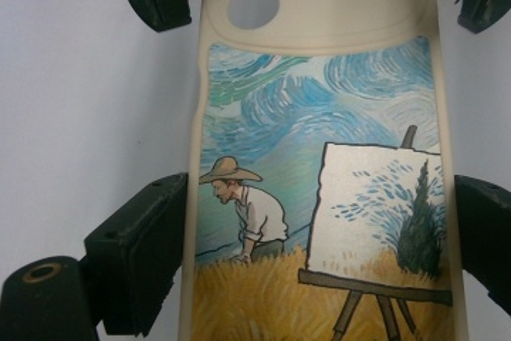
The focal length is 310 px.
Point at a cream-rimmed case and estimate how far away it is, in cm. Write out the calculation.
Position in the image: (322, 255)
Edge pixels: (190, 170), (452, 170)
Apparent span = 452 - 190 = 262 px
True span ≈ 6.9 cm
Depth = focal length · true span / apparent span = 310 · 6.9 / 262 = 8.2 cm
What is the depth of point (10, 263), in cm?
18.7
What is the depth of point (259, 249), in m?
0.076
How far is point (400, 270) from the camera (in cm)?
7.6
